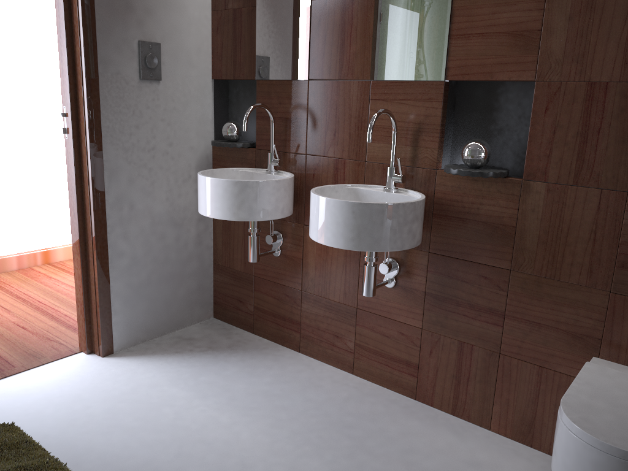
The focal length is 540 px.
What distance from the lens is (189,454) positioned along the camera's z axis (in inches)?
72.9

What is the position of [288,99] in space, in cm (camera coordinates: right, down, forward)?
(-11, -61, 241)

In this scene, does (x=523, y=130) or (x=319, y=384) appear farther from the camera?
(x=319, y=384)

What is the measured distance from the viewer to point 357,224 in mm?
1802

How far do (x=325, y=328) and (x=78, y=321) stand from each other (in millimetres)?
1162

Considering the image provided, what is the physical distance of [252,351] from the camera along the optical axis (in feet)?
8.61

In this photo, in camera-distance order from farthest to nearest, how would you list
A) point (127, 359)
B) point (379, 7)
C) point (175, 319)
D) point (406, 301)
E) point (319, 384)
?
1. point (175, 319)
2. point (127, 359)
3. point (319, 384)
4. point (406, 301)
5. point (379, 7)

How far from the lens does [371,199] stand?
2124 millimetres

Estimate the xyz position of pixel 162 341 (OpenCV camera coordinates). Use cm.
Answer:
(-75, 53, 270)

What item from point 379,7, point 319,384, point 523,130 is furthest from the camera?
point 319,384

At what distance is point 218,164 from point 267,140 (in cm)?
37

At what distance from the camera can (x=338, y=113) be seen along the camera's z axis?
2255 mm

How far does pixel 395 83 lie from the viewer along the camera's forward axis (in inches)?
81.3

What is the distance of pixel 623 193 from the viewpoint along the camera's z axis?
1.64 meters

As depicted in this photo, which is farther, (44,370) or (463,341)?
(44,370)

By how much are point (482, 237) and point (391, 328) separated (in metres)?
0.57

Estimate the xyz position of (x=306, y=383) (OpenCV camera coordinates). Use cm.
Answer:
(-3, 64, 235)

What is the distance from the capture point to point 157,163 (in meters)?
2.55

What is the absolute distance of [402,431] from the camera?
2.03 meters

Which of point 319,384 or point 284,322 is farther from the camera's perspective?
point 284,322

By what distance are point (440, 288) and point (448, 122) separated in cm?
63

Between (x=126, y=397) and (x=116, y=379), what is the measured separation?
16 cm

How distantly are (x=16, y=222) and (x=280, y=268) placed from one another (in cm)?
211
